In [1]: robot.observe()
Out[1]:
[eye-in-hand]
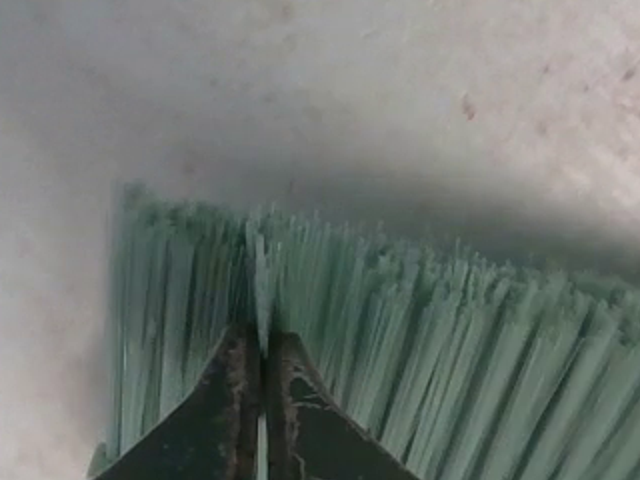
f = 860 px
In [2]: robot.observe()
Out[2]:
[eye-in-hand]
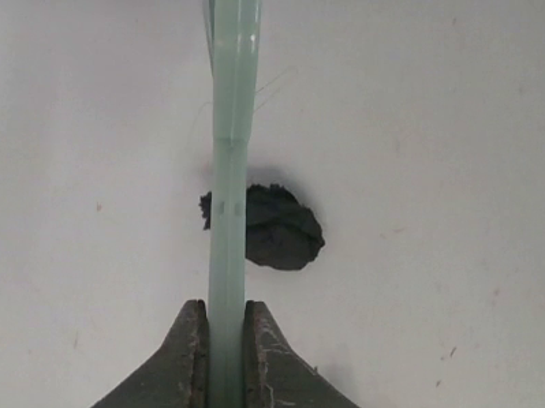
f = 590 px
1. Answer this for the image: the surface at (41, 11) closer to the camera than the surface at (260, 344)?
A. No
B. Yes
A.
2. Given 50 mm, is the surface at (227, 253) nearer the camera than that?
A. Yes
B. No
B.
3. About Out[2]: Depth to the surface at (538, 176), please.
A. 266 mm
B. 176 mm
A.
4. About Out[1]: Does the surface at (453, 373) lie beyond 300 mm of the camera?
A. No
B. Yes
A.
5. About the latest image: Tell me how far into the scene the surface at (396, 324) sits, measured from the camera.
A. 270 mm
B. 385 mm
A.
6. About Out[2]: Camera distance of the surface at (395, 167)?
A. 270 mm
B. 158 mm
A.
